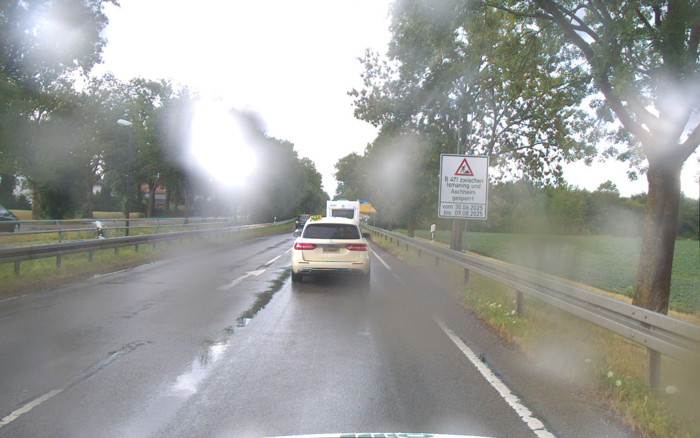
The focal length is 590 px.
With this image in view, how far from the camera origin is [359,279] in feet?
41.5

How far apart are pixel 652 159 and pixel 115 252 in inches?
629

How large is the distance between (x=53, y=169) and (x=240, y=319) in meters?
44.9

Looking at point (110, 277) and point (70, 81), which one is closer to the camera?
point (110, 277)

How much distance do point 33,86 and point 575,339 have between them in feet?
131

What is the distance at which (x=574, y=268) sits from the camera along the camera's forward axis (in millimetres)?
34103

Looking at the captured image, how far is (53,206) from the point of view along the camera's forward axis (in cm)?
5407

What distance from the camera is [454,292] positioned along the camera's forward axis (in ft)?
38.0

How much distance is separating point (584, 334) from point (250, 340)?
469 cm

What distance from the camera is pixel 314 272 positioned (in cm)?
1264

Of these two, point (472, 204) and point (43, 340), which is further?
point (472, 204)

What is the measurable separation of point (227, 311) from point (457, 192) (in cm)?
1606

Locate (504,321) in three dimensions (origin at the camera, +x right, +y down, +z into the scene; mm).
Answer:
(2036, 1386, 8063)

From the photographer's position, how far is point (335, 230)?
12933 millimetres

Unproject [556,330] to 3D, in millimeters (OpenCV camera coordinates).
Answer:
(2728, 1492, 8007)

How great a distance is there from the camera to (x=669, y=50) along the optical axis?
23.8 feet

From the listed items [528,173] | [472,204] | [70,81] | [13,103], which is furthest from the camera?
[70,81]

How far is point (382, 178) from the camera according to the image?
46.3 metres

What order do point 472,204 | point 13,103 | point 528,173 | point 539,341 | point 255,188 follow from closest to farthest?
point 539,341 < point 472,204 < point 528,173 < point 13,103 < point 255,188

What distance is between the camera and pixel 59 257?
15314 mm

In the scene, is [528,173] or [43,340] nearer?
[43,340]

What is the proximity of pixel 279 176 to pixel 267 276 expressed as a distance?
208 ft

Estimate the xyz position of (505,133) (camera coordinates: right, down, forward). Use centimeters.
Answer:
(706, -371, 2786)
